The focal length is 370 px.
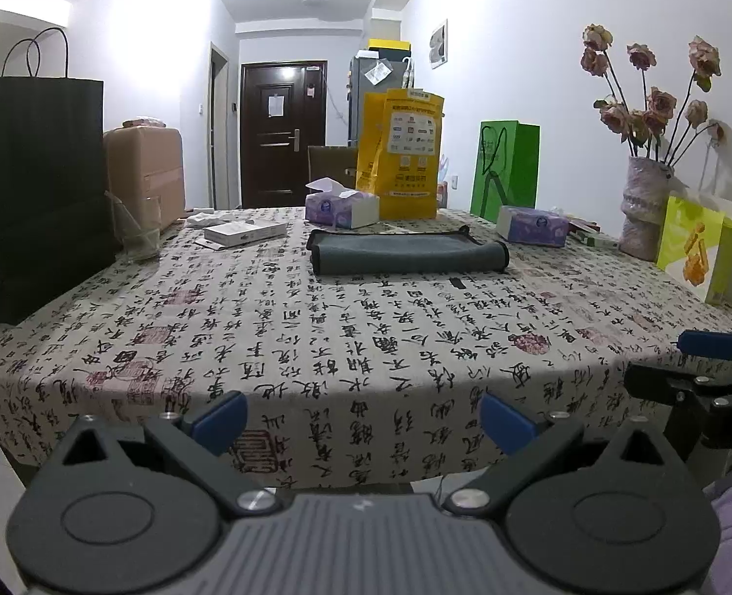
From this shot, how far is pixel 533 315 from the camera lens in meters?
0.40

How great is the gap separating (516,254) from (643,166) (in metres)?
0.43

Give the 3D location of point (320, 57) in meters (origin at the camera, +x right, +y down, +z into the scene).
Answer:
(-0.605, -3.206, 4.103)

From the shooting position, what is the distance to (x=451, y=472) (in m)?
0.31

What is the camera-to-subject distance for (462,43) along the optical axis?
5.927 feet

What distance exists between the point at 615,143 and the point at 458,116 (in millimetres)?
1397

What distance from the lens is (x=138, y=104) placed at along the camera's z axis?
230.0 cm

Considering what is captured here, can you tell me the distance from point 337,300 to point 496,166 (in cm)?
66.4

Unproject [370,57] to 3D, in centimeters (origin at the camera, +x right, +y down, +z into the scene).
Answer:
(4.6, -221.8, 285.8)

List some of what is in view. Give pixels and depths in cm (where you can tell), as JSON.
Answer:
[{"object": "yellow bag", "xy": [406, 155], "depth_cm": 76.9}, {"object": "flower vase", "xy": [643, 207], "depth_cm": 64.4}, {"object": "dark grey towel", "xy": [409, 257], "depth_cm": 49.8}, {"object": "green bag", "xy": [506, 171], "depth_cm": 82.1}, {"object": "black paper bag", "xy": [39, 193]}, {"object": "table", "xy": [317, 340], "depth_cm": 33.0}]

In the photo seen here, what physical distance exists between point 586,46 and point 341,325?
84.2 cm

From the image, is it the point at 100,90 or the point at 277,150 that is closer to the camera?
the point at 100,90

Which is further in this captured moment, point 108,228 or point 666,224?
point 666,224

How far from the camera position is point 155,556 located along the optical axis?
0.124ft

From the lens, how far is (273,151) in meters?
4.49

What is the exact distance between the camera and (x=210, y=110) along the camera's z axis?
11.019 ft

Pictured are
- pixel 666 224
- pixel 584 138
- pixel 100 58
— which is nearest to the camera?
pixel 666 224

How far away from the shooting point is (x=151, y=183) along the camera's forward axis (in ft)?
1.95
